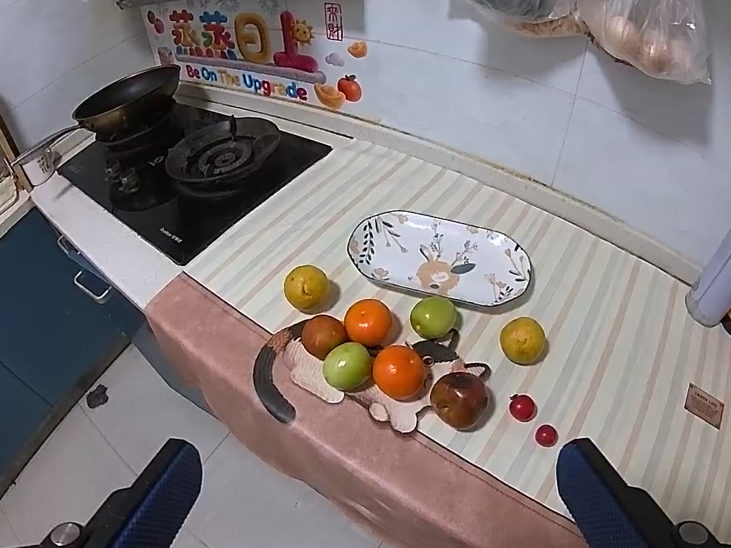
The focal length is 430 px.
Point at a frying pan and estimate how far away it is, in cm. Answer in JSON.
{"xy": [126, 111], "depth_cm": 81.7}
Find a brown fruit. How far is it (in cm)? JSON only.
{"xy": [459, 397], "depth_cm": 46.4}
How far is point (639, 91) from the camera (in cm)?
48.0
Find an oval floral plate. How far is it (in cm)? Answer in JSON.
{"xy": [423, 254], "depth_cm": 66.2}
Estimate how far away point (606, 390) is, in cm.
52.0
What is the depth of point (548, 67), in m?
0.546
